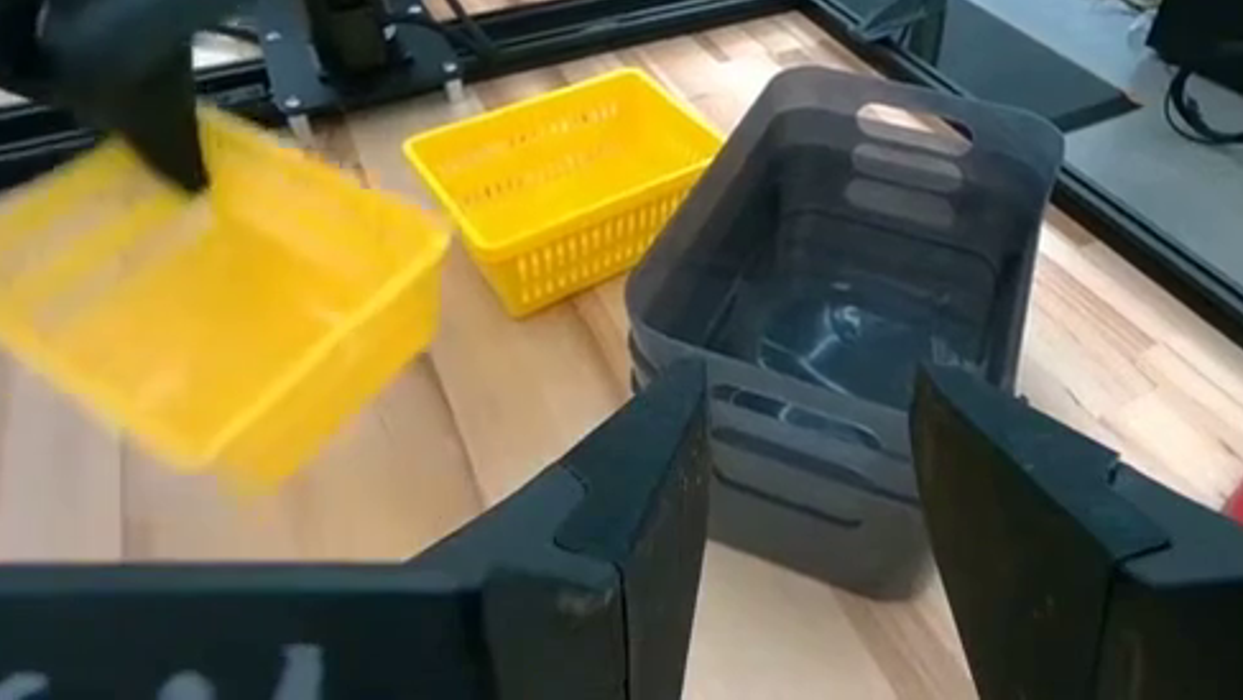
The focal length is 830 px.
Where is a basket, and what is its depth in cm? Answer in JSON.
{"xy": [223, 312], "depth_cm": 33.4}
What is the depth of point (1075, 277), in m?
0.491
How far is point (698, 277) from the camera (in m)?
0.356
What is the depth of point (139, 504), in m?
0.357
